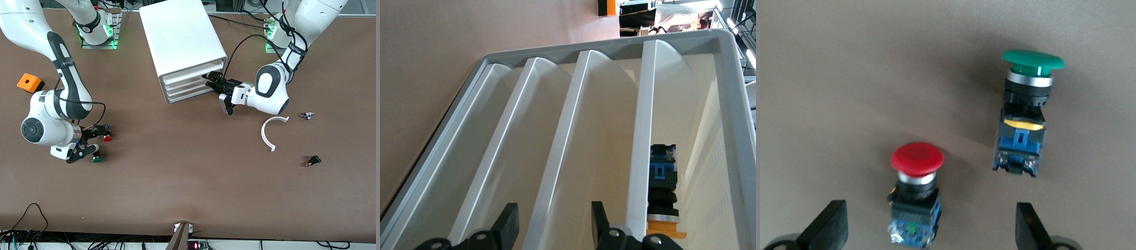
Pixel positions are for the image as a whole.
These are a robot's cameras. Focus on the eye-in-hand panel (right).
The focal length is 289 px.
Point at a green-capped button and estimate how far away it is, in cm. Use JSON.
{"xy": [1029, 103], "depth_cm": 17.9}
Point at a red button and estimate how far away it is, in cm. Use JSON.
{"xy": [915, 187], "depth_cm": 20.9}
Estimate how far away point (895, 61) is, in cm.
21.9
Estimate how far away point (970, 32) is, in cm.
20.3
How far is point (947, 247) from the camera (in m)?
0.257
